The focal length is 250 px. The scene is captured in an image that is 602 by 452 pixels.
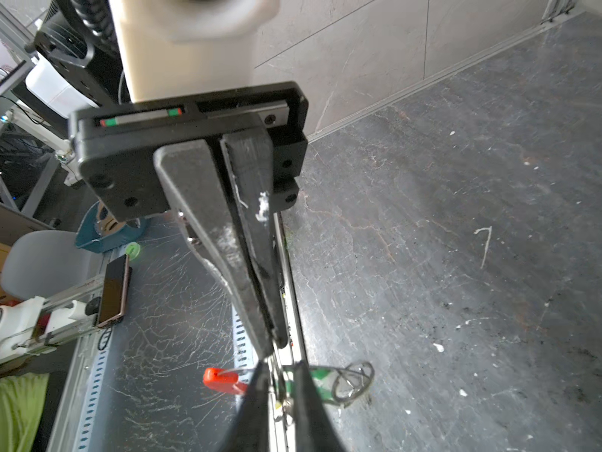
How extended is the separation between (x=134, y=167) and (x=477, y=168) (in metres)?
0.54

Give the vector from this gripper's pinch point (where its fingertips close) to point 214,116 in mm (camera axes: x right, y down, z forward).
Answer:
(-26, -92, 6)

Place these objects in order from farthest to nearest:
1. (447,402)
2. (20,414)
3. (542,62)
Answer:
1. (20,414)
2. (542,62)
3. (447,402)

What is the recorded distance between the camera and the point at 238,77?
0.346 ft

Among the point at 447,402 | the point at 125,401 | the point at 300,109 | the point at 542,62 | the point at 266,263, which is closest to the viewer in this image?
the point at 266,263

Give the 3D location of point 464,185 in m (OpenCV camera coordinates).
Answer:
(0.283, -0.067, 0.467)

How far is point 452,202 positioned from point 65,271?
1198 mm

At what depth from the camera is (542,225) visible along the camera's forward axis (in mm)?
400

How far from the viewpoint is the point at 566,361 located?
326 millimetres

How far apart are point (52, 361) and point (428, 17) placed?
50.24 inches

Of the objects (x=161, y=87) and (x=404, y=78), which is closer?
(x=161, y=87)

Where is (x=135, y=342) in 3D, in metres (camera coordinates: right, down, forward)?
(-0.371, 0.244, 0.538)

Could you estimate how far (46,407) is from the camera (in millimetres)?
619

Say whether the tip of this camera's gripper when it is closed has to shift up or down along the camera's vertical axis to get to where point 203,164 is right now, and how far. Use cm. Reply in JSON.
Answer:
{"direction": "up", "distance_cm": 7.2}

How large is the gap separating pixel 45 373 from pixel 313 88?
105.6 centimetres

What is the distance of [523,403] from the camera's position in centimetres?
31.9

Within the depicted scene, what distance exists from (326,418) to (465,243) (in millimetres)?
440

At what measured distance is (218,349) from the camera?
46.8 centimetres

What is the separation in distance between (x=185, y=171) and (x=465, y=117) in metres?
0.60

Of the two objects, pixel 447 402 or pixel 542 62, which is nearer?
pixel 447 402

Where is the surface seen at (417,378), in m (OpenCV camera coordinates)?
(0.158, 0.195, 0.359)

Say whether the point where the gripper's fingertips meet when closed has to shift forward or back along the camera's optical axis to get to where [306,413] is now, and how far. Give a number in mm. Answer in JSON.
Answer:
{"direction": "back", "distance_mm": 31}

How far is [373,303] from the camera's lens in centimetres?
42.3

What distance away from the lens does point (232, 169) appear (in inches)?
3.67

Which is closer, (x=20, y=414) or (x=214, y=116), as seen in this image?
(x=214, y=116)

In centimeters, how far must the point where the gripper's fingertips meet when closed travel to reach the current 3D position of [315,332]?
35.9

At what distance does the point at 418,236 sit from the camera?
1.481 ft
